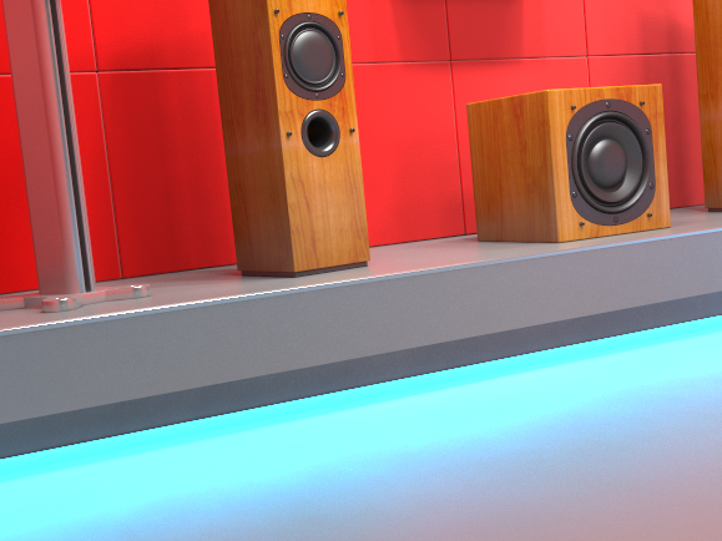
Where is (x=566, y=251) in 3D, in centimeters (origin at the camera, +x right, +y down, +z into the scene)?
(45, -4, 238)

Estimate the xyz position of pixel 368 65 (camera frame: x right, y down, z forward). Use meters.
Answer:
(0.02, -0.56, 3.03)

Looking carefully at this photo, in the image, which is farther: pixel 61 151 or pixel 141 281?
pixel 141 281

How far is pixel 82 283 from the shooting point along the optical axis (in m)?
2.18

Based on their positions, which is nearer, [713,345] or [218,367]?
[218,367]

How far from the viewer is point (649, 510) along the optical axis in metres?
1.37

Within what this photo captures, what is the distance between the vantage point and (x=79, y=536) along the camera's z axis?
152 cm

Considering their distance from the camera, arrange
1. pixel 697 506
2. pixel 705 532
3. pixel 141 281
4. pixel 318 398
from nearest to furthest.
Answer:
pixel 705 532 → pixel 697 506 → pixel 318 398 → pixel 141 281

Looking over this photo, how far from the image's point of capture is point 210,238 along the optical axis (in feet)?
9.31

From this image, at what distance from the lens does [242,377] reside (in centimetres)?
204

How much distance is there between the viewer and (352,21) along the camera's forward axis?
118 inches

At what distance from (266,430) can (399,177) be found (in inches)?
47.6

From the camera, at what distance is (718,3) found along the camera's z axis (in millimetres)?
3076

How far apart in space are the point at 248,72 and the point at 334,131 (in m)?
0.22

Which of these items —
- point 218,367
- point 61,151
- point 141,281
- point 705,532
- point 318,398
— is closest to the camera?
point 705,532

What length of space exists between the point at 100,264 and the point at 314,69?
765mm

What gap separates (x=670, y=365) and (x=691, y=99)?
5.18ft

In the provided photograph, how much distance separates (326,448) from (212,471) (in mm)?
197

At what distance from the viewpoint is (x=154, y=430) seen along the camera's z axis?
2151 mm

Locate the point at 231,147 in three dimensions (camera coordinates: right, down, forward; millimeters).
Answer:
(-284, -270, 2463)

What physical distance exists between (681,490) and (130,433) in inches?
44.2

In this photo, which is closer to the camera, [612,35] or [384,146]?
[384,146]

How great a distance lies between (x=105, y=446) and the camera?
206cm
